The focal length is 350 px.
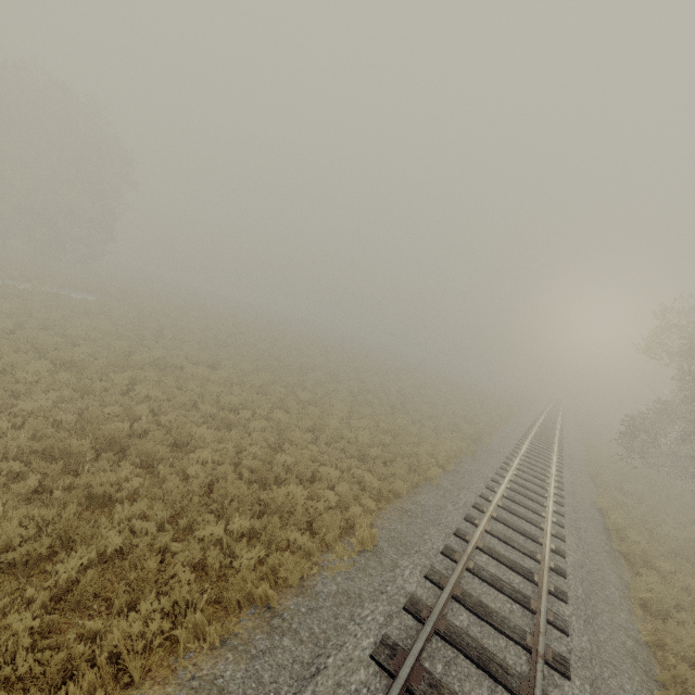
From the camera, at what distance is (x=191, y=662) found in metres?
4.35

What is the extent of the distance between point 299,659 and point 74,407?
338 inches

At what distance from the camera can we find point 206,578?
600 cm

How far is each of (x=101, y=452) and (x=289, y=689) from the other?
6639 millimetres

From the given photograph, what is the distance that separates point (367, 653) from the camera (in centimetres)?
483

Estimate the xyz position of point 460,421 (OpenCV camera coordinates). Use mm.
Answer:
(7909, 5184, 24219)

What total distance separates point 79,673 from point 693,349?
26422mm

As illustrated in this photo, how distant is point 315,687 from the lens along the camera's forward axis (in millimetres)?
4219

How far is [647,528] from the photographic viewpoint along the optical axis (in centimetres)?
1455

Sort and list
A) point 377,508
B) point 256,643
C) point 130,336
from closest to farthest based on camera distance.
1. point 256,643
2. point 377,508
3. point 130,336

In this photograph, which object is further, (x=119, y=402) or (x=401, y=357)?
(x=401, y=357)

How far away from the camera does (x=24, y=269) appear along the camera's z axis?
25.8 meters

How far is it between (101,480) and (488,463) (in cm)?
1433

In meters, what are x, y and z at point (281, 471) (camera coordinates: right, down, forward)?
(-1.83, 3.47, 9.70)

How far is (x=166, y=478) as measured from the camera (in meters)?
7.95

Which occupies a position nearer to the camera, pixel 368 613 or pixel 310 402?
pixel 368 613

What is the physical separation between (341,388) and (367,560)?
15876mm

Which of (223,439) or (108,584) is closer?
(108,584)

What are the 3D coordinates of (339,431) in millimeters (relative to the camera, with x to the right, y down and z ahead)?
(-326, 3364, 13891)

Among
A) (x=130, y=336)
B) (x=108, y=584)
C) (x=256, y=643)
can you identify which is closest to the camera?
(x=256, y=643)
